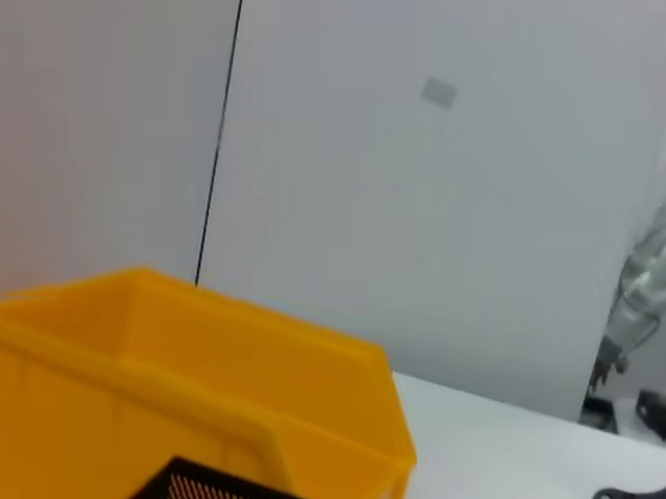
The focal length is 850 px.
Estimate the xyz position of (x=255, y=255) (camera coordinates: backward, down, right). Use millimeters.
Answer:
(-843, 6, -76)

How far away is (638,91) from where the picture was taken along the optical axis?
761 millimetres

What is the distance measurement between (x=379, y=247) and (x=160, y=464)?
43.8cm

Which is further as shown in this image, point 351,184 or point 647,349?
point 647,349

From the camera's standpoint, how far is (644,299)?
6.095 ft

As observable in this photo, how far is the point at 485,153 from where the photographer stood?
2.590 ft

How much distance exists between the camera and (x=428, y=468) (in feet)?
2.06

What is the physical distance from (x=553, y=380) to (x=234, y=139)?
1.260ft

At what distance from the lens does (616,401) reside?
81.42 inches

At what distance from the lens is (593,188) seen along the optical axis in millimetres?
784

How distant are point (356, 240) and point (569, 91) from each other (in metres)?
0.23

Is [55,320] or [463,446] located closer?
[55,320]

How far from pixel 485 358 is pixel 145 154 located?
37.9 cm

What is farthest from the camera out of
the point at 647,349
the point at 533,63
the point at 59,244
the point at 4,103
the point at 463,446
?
the point at 647,349

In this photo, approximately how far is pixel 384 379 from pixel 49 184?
0.25 m

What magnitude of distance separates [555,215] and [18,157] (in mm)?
482

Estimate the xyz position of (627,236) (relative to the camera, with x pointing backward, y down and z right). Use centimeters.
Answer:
(-79.0, -1.2, 26.8)

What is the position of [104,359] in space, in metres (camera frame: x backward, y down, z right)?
(-0.415, 0.054, -0.112)

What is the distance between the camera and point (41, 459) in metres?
0.45

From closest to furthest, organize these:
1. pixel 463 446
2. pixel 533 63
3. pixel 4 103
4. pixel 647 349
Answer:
pixel 4 103 < pixel 463 446 < pixel 533 63 < pixel 647 349

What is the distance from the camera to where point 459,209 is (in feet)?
2.64

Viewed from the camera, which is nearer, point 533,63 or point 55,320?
point 55,320

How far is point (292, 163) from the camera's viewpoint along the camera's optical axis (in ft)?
2.69
